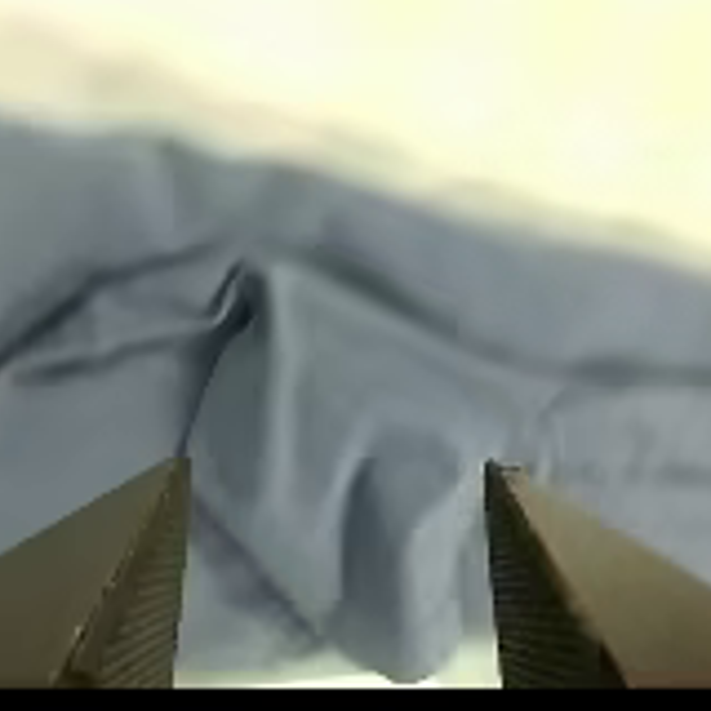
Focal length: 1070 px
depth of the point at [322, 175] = 36.7 cm.
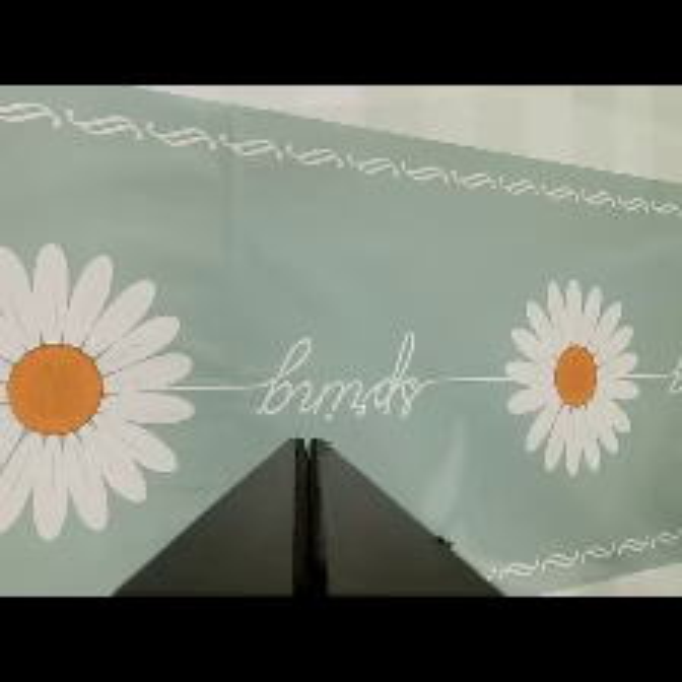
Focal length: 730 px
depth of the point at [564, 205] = 45.9 cm.
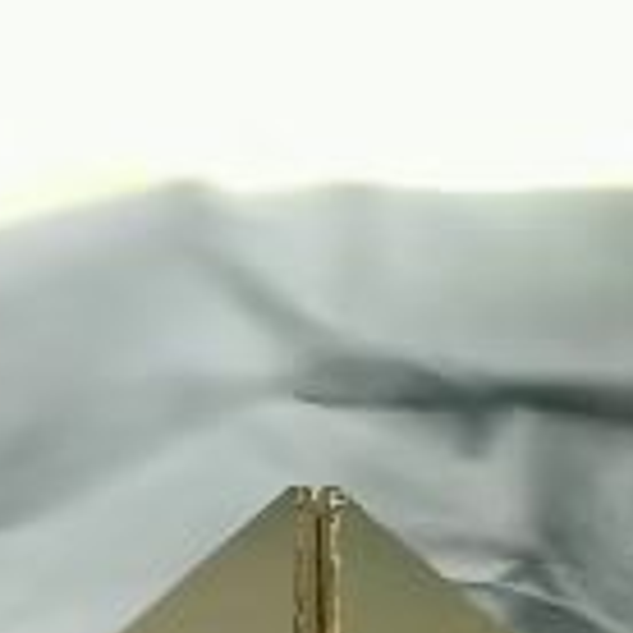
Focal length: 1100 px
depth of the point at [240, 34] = 24.4 cm.
